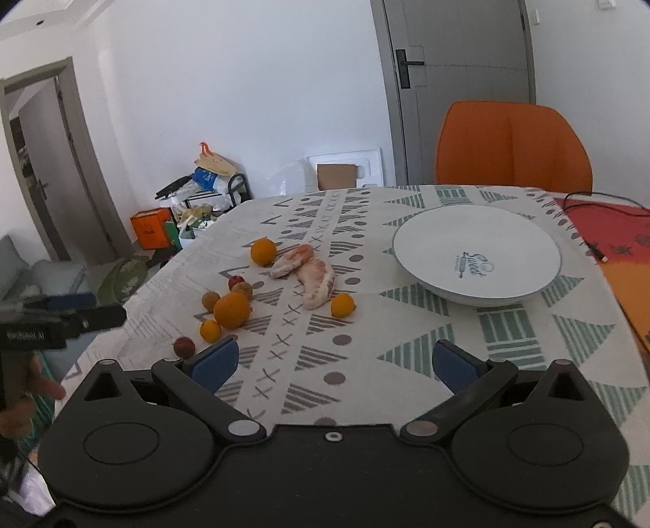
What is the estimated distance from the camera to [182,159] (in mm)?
2005

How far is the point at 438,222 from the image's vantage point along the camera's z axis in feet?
1.319

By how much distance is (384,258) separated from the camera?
15.55 inches

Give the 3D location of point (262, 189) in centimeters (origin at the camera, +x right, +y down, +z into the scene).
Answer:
(-50.1, -55.4, 202.6)

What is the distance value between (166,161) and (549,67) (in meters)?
2.637

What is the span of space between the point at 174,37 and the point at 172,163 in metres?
1.004

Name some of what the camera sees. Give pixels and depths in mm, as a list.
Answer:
- plate (426, 239): 389 mm

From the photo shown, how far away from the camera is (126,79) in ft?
5.399

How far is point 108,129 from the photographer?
190.5 cm

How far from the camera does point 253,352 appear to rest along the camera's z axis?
30.0 cm

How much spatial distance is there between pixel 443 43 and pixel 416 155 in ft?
2.331

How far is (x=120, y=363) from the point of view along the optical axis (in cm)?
30.2

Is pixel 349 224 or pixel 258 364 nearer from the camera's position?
pixel 258 364

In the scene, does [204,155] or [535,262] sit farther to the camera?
[204,155]

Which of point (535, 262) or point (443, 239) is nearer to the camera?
point (535, 262)

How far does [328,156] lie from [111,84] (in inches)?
80.54

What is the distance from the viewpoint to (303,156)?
6.012ft

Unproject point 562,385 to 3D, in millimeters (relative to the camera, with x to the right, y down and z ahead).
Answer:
(67, 34, 66)
